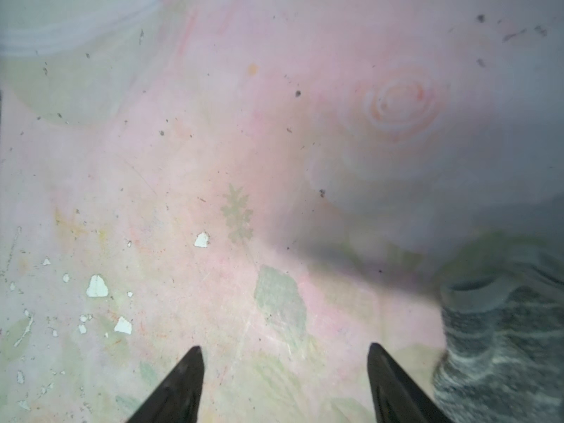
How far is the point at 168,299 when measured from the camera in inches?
6.54

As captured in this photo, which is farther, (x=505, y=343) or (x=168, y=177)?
(x=168, y=177)

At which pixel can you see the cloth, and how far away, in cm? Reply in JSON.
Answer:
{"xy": [509, 341], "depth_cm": 12.4}

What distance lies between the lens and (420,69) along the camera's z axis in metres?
0.128

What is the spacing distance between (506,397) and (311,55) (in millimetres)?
203

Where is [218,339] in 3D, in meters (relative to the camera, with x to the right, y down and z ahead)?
(-0.044, 0.082, 0.160)

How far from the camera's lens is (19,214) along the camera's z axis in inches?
7.56

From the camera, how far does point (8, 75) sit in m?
0.187

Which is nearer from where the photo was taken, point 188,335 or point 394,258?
point 394,258

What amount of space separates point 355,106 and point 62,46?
0.219m

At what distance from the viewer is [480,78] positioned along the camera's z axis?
0.123 meters

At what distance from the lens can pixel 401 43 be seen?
12.9 cm

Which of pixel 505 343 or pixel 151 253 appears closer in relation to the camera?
pixel 505 343

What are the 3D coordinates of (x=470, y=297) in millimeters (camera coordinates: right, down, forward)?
(98, 42, 126)

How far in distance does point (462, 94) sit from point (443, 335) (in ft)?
0.391

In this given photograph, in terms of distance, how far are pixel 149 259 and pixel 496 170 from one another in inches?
8.48

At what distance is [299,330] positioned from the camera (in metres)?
0.148

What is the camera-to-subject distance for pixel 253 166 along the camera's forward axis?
149mm
